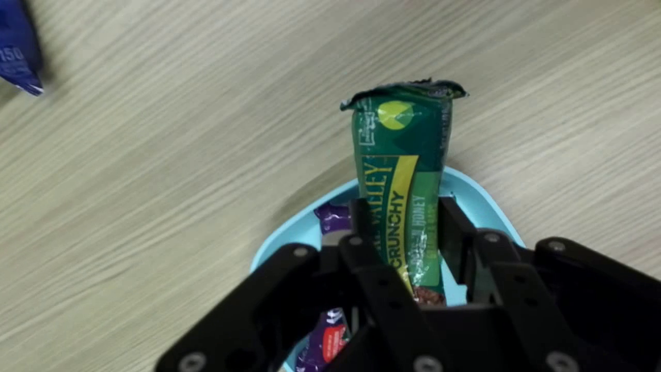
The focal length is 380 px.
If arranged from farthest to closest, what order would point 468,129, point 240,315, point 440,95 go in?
point 468,129
point 440,95
point 240,315

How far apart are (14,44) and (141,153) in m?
0.101

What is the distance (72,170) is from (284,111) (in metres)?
0.171

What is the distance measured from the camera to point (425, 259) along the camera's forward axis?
163mm

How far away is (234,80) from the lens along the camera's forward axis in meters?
0.262

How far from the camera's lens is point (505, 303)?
8.7 centimetres

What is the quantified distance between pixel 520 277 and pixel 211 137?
0.230 m

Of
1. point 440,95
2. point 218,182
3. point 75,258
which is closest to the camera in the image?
point 440,95

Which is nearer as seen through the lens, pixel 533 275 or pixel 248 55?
pixel 533 275

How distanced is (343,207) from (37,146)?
0.237 metres

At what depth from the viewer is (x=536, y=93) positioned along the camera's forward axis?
0.813ft

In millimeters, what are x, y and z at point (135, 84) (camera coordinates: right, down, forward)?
(-141, -69, 269)

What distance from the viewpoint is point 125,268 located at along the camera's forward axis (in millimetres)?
302

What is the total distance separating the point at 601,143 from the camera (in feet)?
0.826

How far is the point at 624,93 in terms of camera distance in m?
0.244

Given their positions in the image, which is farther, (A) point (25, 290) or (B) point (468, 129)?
(A) point (25, 290)

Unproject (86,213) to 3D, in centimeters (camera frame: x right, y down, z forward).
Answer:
(-19.3, 2.4, 29.4)

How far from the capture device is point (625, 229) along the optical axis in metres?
0.263

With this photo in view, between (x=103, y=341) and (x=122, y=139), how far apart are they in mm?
177

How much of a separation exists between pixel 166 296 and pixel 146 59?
0.602 feet

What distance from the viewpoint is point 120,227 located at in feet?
0.966

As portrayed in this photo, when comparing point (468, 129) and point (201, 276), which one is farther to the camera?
point (201, 276)

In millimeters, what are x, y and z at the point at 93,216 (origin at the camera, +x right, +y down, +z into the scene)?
(-188, 27, 294)
